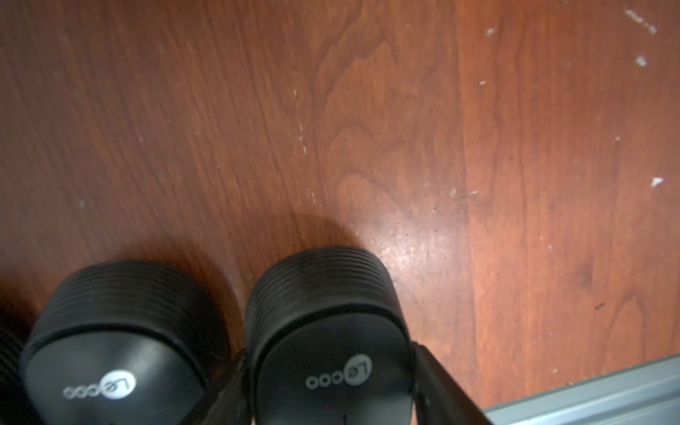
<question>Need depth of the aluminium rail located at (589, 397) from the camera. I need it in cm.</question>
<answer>14.3</answer>
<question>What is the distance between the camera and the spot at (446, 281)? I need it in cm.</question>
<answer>11.6</answer>
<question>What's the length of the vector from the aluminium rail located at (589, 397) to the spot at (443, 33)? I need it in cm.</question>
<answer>20.8</answer>
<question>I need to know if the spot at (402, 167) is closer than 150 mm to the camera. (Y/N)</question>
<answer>Y</answer>
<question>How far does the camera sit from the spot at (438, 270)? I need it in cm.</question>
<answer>11.4</answer>
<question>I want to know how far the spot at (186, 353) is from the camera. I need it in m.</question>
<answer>0.078</answer>
